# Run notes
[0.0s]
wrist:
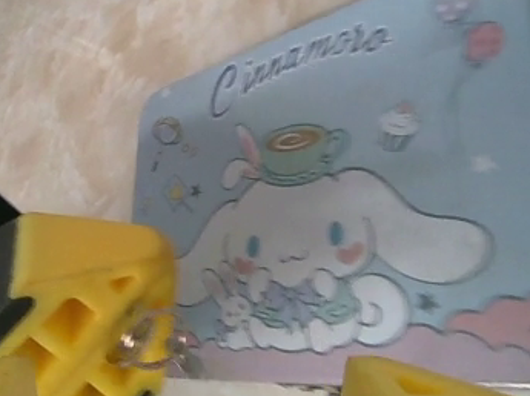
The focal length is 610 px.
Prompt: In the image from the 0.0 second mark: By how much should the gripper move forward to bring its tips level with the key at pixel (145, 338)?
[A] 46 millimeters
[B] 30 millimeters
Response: [A]

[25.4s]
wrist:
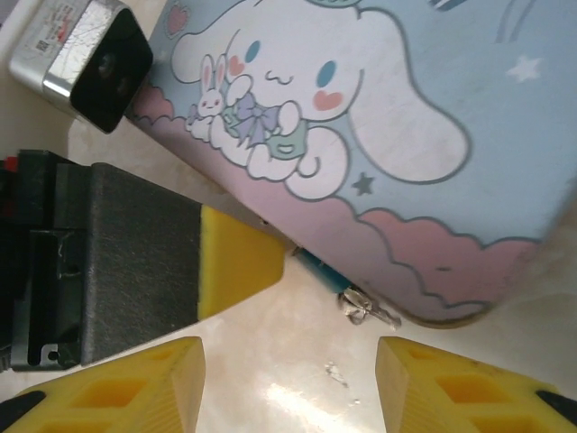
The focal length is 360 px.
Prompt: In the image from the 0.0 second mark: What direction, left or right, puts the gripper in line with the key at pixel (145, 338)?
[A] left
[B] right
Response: [A]

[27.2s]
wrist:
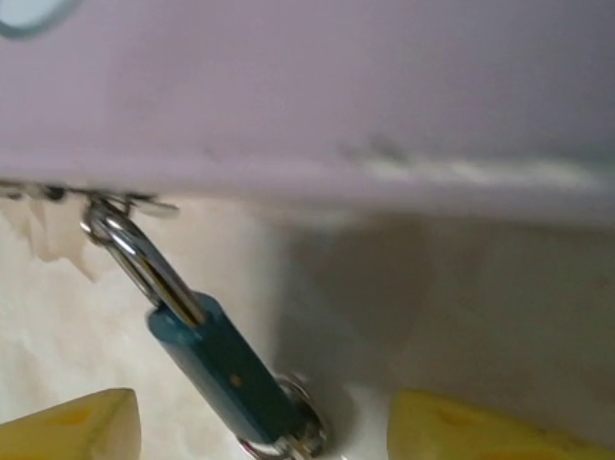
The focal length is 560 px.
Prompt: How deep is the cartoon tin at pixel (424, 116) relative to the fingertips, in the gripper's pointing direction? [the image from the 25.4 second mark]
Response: 19 millimeters

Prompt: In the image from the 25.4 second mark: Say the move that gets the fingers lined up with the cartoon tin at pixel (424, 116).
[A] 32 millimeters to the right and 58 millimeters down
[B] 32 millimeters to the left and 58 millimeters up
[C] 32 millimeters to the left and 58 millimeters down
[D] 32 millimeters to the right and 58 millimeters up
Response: [D]

